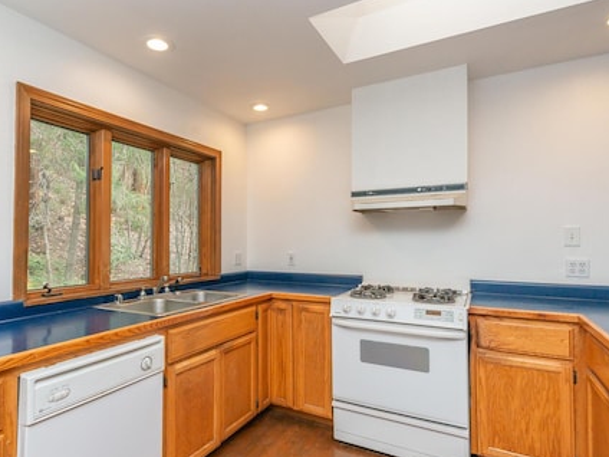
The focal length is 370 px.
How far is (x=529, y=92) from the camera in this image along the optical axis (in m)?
2.58

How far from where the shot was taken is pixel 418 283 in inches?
111

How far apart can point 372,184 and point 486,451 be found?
5.51 ft

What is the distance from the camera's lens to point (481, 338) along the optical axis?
2.11m

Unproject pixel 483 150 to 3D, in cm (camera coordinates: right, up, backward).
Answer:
(120, 53, -269)

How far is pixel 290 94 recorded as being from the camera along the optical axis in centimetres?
284

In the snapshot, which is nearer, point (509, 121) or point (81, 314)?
point (81, 314)

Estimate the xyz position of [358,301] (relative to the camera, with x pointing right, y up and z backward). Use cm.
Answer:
(31, -44, -230)

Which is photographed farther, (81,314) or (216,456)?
(216,456)

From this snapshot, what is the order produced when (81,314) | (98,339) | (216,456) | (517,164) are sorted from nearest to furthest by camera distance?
(98,339)
(81,314)
(216,456)
(517,164)

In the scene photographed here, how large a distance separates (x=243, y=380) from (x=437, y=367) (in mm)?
1147

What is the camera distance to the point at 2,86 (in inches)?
63.7

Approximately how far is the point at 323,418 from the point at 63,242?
1.98m

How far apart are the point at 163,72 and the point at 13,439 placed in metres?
2.11

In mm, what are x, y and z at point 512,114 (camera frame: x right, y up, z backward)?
(1347, 751, -2623)

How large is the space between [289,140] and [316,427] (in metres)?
2.28

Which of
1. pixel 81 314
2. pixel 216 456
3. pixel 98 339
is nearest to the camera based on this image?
pixel 98 339

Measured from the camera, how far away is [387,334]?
2222 mm

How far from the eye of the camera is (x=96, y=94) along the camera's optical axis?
206 cm

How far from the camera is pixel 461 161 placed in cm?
245

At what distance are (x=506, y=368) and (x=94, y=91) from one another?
8.90 ft

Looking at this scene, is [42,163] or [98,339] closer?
[98,339]

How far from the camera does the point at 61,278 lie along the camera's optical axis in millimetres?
1946
